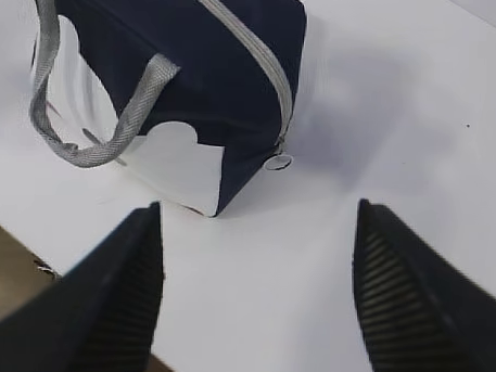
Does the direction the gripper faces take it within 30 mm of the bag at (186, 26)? No
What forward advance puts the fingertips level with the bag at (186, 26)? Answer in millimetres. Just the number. 254
